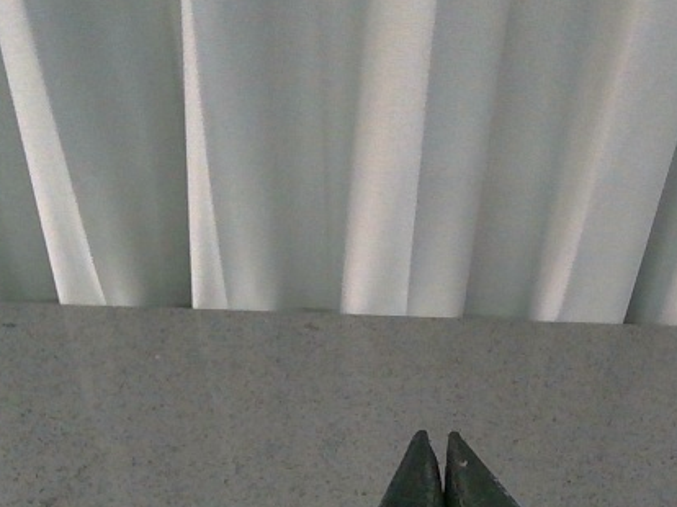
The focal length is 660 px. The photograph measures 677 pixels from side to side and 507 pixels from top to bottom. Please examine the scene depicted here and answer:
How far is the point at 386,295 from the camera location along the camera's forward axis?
63.2cm

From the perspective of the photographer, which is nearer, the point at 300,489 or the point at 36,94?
the point at 300,489

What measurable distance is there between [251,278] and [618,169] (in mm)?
345

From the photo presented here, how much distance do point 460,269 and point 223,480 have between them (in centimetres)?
29.8

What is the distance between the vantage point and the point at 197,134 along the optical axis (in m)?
0.55

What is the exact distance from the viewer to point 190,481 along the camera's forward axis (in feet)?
1.46

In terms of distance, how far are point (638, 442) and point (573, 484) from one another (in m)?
0.08

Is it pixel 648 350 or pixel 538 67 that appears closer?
pixel 538 67

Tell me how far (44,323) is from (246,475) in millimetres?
292

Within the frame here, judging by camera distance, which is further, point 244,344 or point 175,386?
point 244,344

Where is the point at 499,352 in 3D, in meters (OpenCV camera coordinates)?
(0.149, 0.092, 0.594)

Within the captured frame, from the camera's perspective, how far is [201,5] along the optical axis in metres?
0.50

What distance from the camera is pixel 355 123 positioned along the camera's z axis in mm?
571

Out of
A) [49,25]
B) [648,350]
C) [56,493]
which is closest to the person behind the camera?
[56,493]

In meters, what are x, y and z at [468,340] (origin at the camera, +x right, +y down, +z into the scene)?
(0.123, 0.083, 0.610)

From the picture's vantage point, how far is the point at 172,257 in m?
0.66

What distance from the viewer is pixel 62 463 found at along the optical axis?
45.9 cm

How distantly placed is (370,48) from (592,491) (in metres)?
0.38

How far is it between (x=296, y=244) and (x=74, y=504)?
0.31m

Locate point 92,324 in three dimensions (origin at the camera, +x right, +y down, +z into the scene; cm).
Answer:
(-23.4, 6.8, 62.6)

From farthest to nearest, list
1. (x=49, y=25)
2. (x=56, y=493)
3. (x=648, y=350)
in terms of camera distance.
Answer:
(x=648, y=350) → (x=49, y=25) → (x=56, y=493)

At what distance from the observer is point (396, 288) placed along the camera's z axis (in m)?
0.63

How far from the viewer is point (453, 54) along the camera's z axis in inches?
20.55
